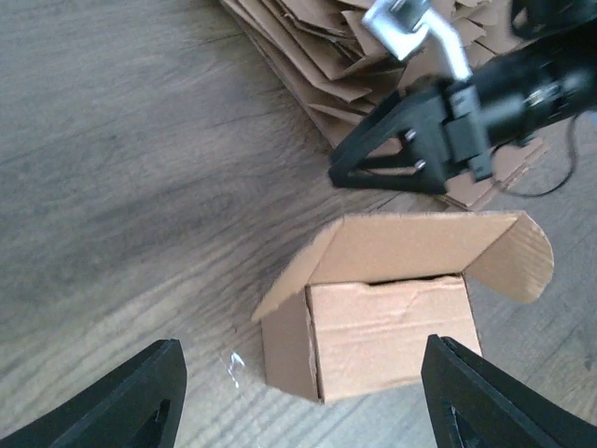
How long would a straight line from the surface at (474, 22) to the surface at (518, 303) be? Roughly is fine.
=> 368 millimetres
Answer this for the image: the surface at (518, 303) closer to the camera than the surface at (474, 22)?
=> Yes
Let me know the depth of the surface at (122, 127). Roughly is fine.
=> 303 millimetres
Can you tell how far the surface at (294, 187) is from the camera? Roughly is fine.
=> 337 millimetres
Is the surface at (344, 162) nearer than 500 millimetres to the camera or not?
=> Yes
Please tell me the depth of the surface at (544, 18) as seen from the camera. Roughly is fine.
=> 219 millimetres
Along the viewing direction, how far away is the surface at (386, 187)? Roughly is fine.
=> 259 millimetres
